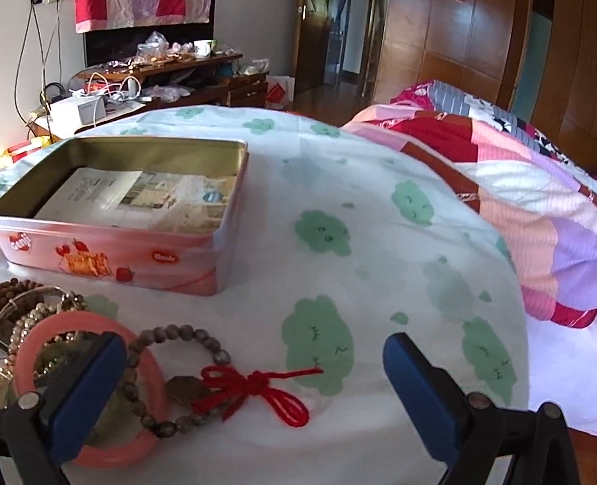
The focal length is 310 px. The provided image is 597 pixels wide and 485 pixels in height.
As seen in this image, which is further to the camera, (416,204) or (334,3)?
(334,3)

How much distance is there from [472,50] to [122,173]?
2970 millimetres

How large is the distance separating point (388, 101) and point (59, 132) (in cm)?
275.7

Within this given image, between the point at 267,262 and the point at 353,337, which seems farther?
the point at 267,262

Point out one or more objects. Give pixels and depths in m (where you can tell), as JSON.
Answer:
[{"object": "pink bangle", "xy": [154, 386]}, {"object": "red knot", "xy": [261, 389], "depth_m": 0.134}, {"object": "open pink tin", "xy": [120, 255], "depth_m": 0.163}, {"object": "patchwork quilt", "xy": [538, 205]}]

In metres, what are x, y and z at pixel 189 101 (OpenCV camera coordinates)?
(-0.521, -0.708, 1.349)

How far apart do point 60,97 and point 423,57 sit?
2.801 metres

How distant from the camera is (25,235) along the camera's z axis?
0.150 m

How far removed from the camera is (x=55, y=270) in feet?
0.558

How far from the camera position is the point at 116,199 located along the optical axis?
0.247 meters

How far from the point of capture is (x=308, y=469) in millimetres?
111

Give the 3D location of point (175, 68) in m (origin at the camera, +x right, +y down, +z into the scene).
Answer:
(-0.520, -0.787, 1.142)

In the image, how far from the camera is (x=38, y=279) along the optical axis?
0.531ft

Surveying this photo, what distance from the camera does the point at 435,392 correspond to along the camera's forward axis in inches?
2.85

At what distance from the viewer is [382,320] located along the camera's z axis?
189mm

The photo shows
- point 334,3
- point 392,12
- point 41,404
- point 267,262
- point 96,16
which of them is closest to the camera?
point 41,404

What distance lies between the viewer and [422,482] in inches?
4.17
